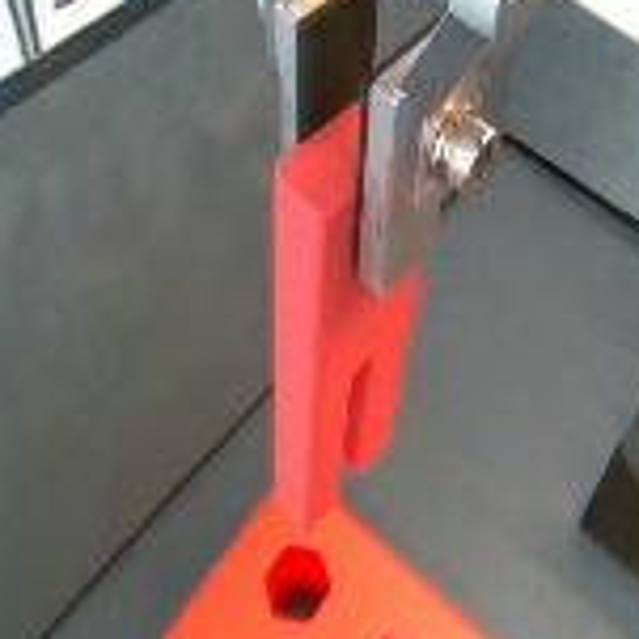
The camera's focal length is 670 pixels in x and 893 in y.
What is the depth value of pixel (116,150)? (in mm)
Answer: 429 millimeters
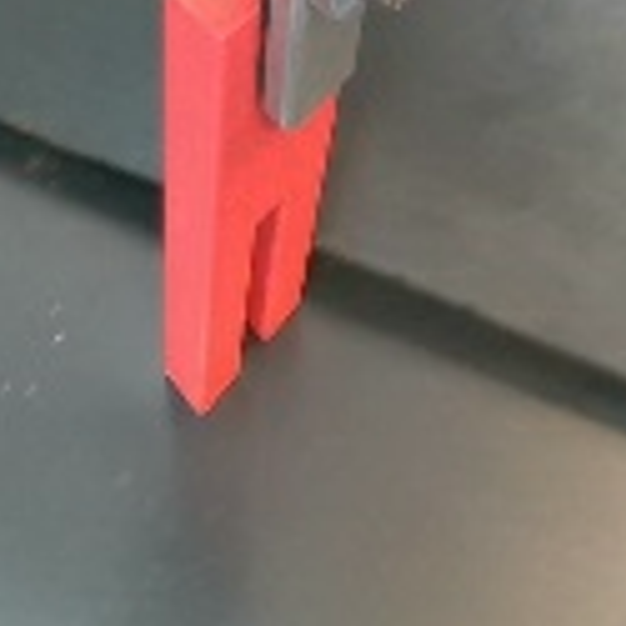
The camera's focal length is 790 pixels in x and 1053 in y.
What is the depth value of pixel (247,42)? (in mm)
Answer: 135 millimeters
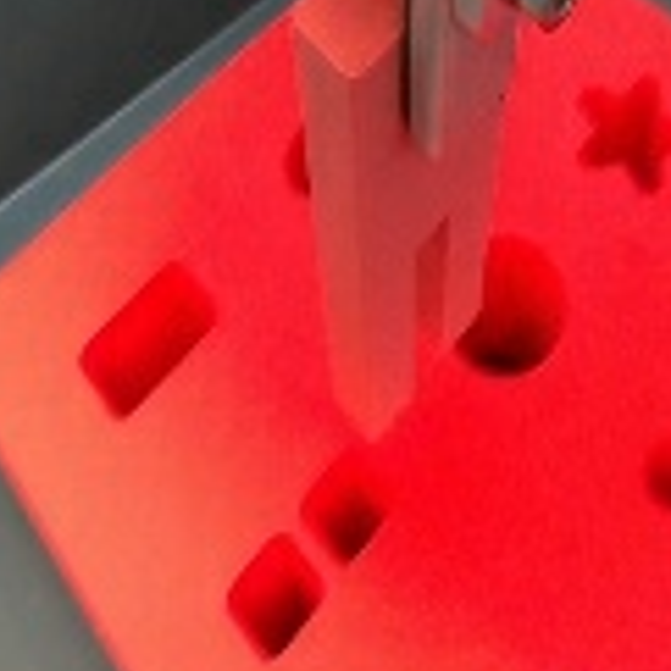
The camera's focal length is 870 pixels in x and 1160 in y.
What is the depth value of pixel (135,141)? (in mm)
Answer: 350 millimeters
